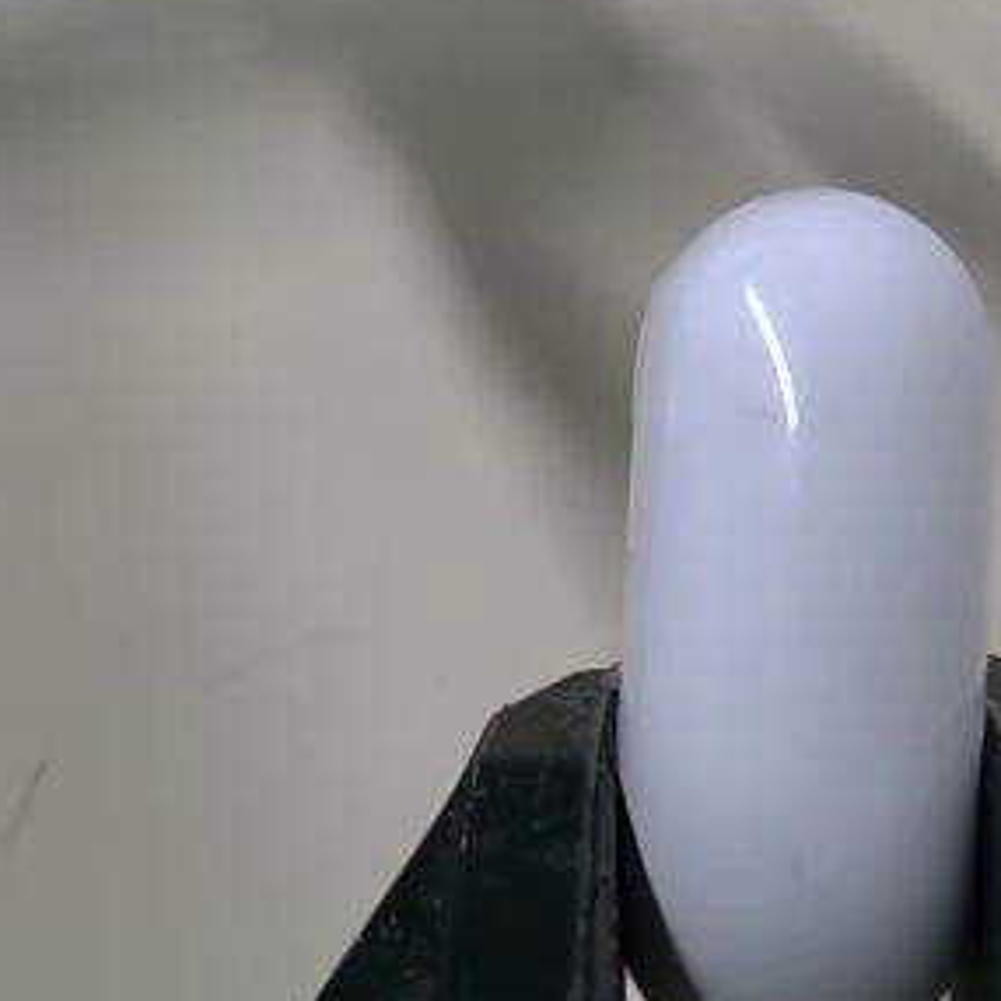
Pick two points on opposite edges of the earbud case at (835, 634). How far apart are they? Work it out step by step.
Actual span ~ 2.0 cm
Opposite edges: (626, 626), (986, 640)
Span in pixels = sqrt((986 - 626)**2 + (640 - 626)**2) = 360 px
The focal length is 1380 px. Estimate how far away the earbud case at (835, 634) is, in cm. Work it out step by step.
Depth = focal length * actual span / span in pixels = 1380 * 2.0 / 360 = 7.7 cm
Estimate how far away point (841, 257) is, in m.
0.077
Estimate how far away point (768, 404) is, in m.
0.073
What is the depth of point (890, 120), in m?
0.248
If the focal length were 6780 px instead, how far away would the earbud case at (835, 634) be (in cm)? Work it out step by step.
Depth = focal length * actual span / span in pixels = 6780 * 2.0 / 360 = 37.7 cm
